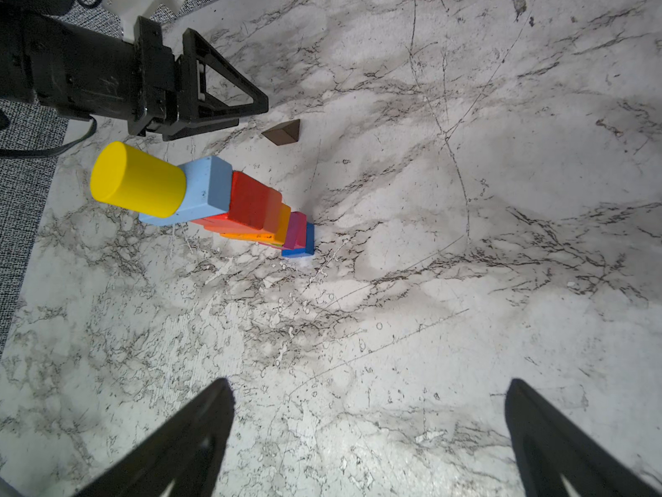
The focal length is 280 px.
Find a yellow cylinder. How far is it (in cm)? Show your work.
Pixel: (135, 181)
Edge pixels: (129, 209), (147, 154)
Span in pixels = sqrt((147 - 129)**2 + (209 - 154)**2) = 58 px
Actual span ~ 2.8 cm
Distance from the camera = focal length * actual span / span in pixels = 280 * 2.8 / 58 = 13.5 cm
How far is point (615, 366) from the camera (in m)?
0.18
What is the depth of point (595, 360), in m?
0.18
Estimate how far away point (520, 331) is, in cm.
20.1
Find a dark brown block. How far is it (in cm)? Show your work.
Pixel: (282, 133)
Edge pixels: (267, 138), (299, 129)
Span in pixels = sqrt((299 - 267)**2 + (138 - 129)**2) = 33 px
Actual span ~ 3.9 cm
Distance from the camera = focal length * actual span / span in pixels = 280 * 3.9 / 33 = 33.1 cm
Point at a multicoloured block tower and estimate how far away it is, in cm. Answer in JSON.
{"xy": [199, 192], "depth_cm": 15.7}
